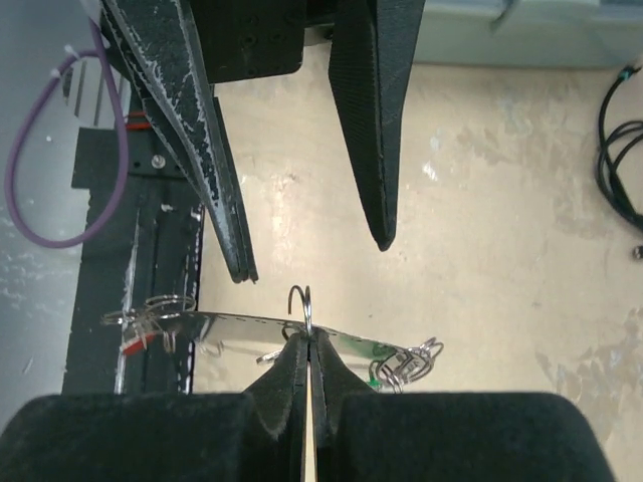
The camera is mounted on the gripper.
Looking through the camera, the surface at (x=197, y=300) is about 43cm away.
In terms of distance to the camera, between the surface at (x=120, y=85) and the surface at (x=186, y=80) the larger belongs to the surface at (x=120, y=85).
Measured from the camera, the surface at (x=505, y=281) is 49cm away.
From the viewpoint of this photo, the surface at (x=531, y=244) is 51cm away.
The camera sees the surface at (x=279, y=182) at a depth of 47cm.
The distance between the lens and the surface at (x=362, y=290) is 46cm.
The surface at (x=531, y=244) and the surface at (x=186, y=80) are 49cm apart.
